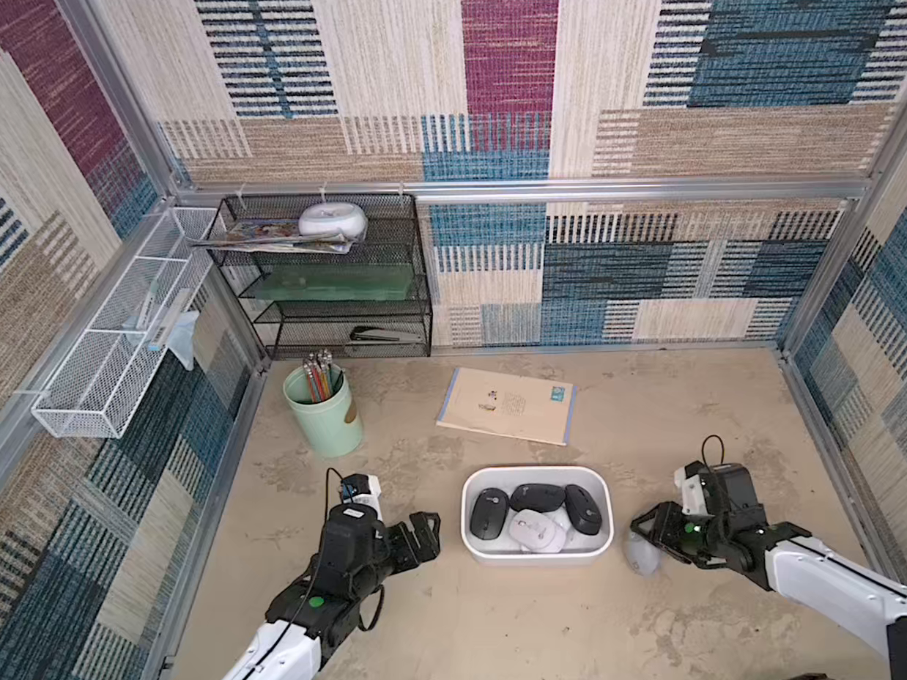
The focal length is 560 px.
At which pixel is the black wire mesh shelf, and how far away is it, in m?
(367, 301), 0.950 m
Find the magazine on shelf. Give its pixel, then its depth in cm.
(272, 235), 93.4 cm
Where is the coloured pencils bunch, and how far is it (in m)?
(322, 378), 0.975 m
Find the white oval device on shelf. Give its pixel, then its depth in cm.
(349, 220), 89.4 cm
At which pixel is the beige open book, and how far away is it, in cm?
(478, 401), 112.9 cm
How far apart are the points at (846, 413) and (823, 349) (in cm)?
15.3
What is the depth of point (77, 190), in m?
0.75
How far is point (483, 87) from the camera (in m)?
0.84
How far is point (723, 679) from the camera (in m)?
0.81
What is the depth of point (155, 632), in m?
0.90
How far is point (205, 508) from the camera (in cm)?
104.8
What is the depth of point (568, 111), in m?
0.87
